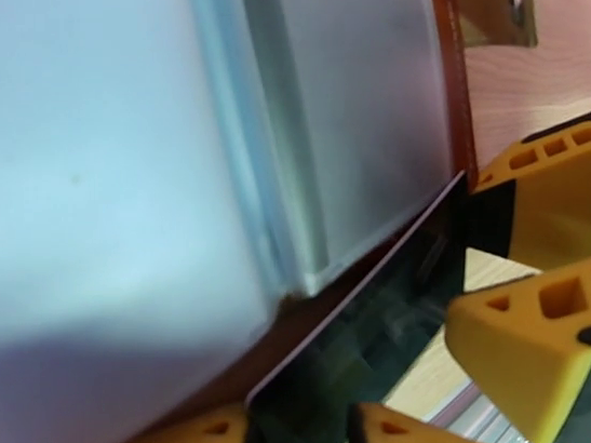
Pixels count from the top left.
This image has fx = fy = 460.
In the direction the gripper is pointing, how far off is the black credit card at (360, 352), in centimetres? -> 1.7 centimetres or so.
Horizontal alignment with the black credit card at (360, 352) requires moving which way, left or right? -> Right!
